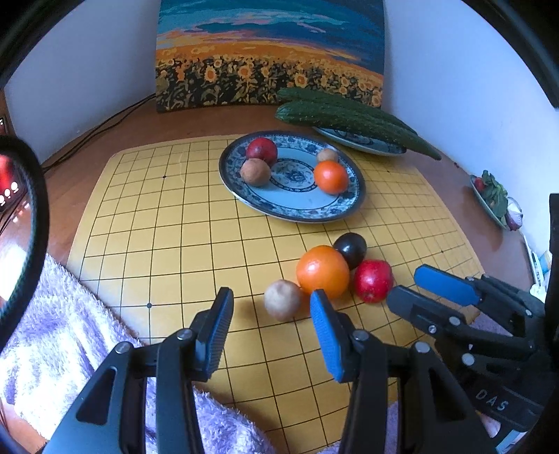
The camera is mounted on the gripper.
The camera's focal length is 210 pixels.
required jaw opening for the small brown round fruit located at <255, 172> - 2.6 cm
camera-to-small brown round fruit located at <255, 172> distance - 17.6 cm
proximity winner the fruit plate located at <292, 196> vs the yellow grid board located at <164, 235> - The yellow grid board
